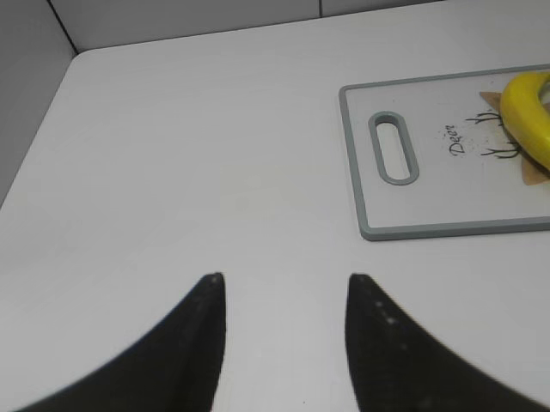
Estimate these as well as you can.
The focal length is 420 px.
From this vantage point, how far off is point 410,295? Tell me briefly. Point 410,295 sits about 35.6 centimetres away.
What's the length of the vector from point 202,124 to point 451,279? Tell me briefly. Looks like 33.7 centimetres.
Along the viewing direction, how far away is point 451,279? Tell me briefly. Roughly 36.1 centimetres.
Please tell me the depth of point 506,312 as seen from the camera. Tell me briefly. Roughly 33.8 centimetres.
How far is point 463,354 away from point 410,295? Tell me briefly. Around 5.7 centimetres, point to point.
What's the spatial distance between point 223,48 and point 42,205? Tell me briefly. Just about 33.4 centimetres.
